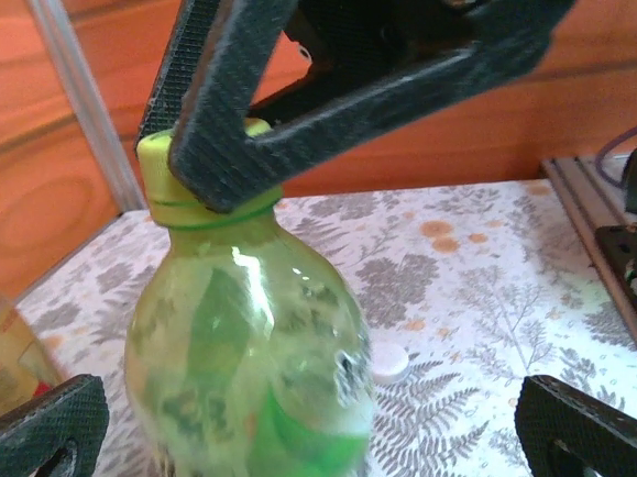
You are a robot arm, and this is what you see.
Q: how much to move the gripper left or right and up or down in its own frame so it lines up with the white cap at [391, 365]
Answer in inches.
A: 2.7 to the right, then 6.7 down
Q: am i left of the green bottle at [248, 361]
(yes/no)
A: No
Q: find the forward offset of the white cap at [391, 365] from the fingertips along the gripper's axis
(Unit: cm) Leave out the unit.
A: 20.3
